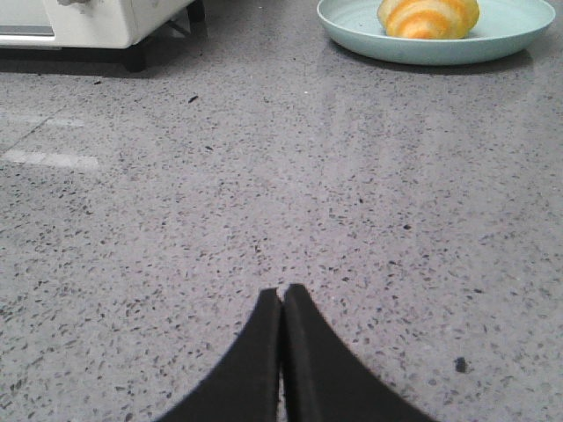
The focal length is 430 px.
Of the spot at pixel column 349, row 372 and the spot at pixel column 52, row 205, the shallower in depth is the spot at pixel column 349, row 372.
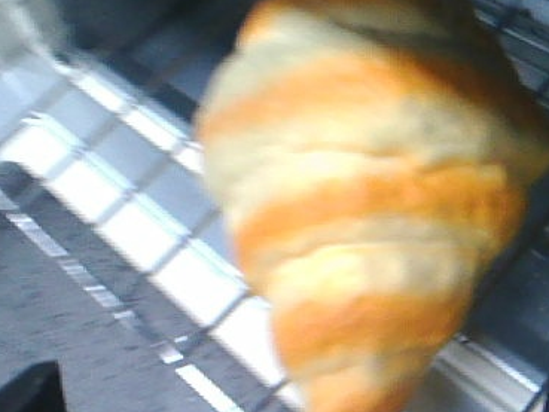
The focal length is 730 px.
Of the spot at pixel column 143, row 186 and the spot at pixel column 457, row 234, the shallower in depth is the spot at pixel column 457, row 234.
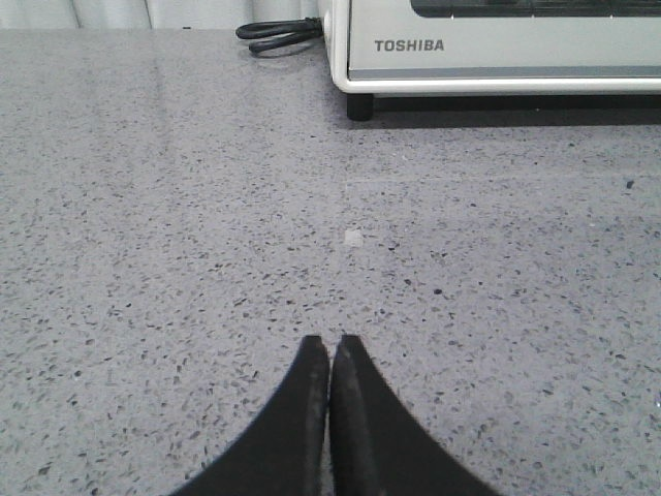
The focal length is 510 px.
Of the spot at pixel column 389, row 394 and the spot at pixel column 570, row 226, the shallower in depth is the spot at pixel column 389, row 394.
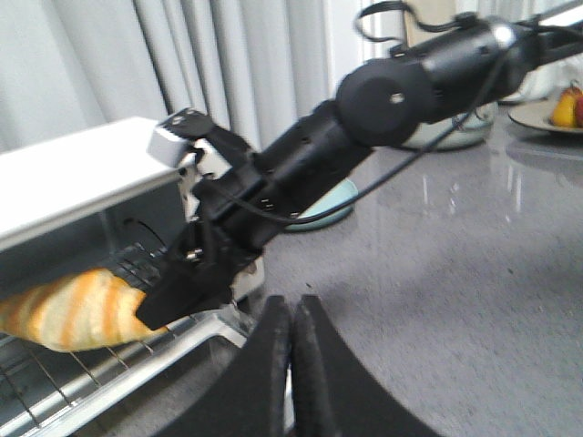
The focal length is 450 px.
Of the spot at pixel column 303, row 278 and the spot at pixel column 128, row 404, the shallower in depth is the spot at pixel column 128, row 404.
